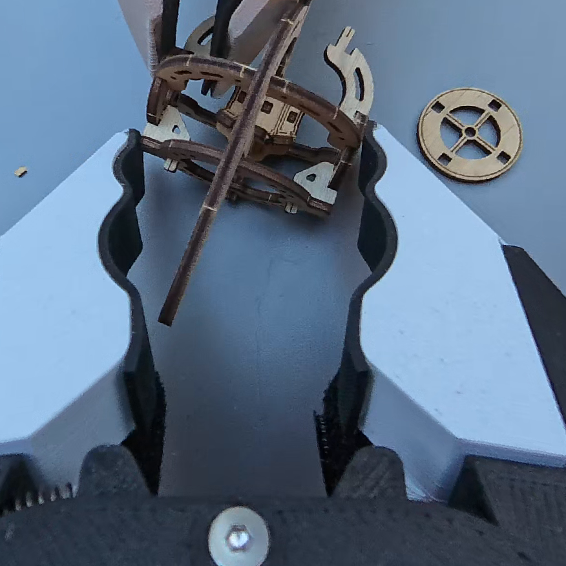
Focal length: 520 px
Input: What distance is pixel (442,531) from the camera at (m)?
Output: 0.058 m
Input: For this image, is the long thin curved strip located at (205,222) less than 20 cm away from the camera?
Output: yes
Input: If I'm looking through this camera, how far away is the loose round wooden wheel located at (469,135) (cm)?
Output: 15.4 cm
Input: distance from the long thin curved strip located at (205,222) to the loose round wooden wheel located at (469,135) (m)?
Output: 0.094 m
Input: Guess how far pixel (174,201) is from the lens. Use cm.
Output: 15.3 cm
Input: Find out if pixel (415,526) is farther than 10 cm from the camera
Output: no
